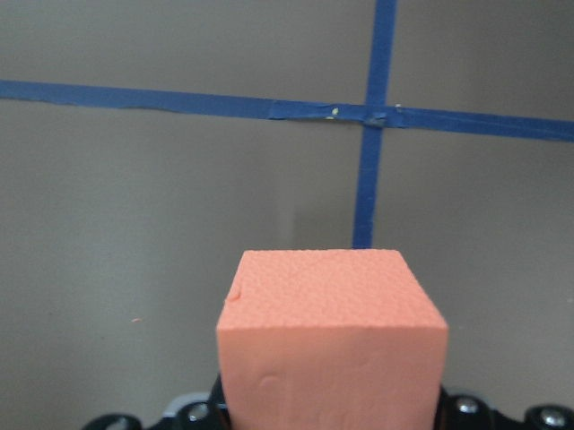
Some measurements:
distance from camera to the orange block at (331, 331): 109 mm
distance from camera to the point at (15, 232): 208 mm
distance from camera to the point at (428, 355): 111 mm
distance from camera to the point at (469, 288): 210 mm
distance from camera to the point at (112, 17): 197 mm
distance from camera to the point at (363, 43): 197 mm
